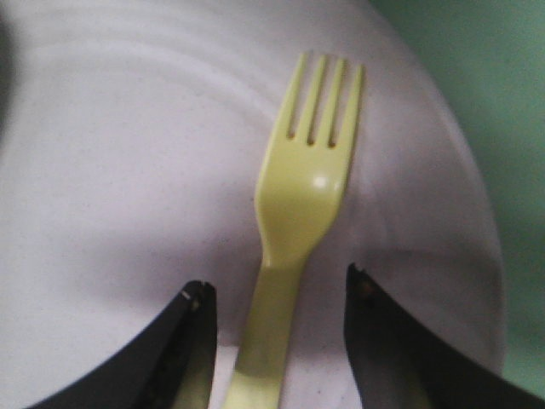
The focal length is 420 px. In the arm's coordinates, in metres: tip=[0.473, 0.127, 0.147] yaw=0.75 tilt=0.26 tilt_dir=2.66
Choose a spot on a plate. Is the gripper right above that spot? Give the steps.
Plate: pixel (145, 102)
Spot straight below the gripper: (284, 291)
Error right in the image ≈ -0.043 m
Error up in the image ≈ 0.059 m
Image right, in the arm's axes = (cos(yaw), sin(yaw)) = (cos(0.75), sin(0.75)) = (0.732, 0.682)
Image up, in the arm's axes = (-sin(yaw), cos(yaw)) = (-0.682, 0.732)
Move = error right × image right + error up × image up = -0.043 × (0.732, 0.682) + 0.059 × (-0.682, 0.732) = (-0.072, 0.014) m
Goal = tip + move = (0.473, 0.127) + (-0.072, 0.014) = (0.401, 0.141) m
Distance to move = √((-0.072)² + 0.014²) = 0.073 m
Lined up (within 0.02 m)? 0.073 ≥ 0.02, so no
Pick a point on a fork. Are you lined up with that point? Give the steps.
Fork: pixel (303, 176)
Spot straight below the gripper: (284, 291)
Error right in the image ≈ 0.007 m
Error up in the image ≈ 0.036 m
Image right, in the arm's axes = (cos(yaw), sin(yaw)) = (cos(0.75), sin(0.75)) = (0.732, 0.682)
Image up, in the arm's axes = (-sin(yaw), cos(yaw)) = (-0.682, 0.732)
Move = error right × image right + error up × image up = 0.007 × (0.732, 0.682) + 0.036 × (-0.682, 0.732) = (-0.019, 0.031) m
Goal = tip + move = (0.473, 0.127) + (-0.019, 0.031) = (0.454, 0.158) m
Distance to move = √((-0.019)² + 0.031²) = 0.036 m
Lined up (within 0.02 m)? 0.036 ≥ 0.02, so no
